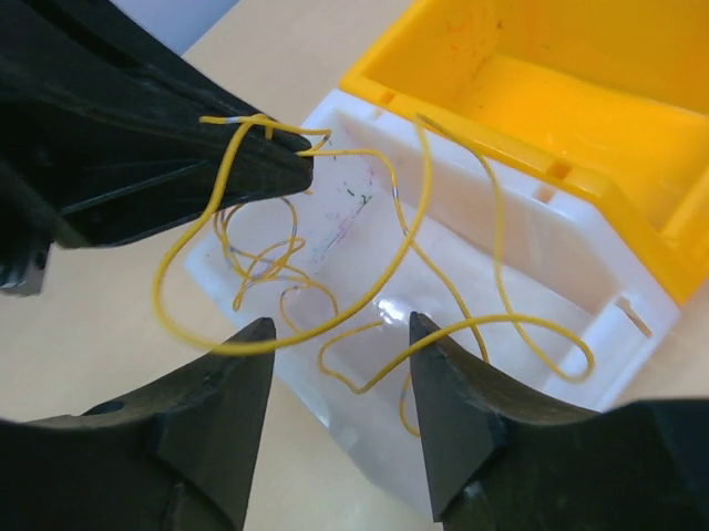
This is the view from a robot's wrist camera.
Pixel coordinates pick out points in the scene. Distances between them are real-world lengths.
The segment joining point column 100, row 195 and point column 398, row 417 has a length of 6.5in.
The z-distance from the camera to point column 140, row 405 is 2.9in.
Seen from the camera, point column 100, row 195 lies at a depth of 5.2in.
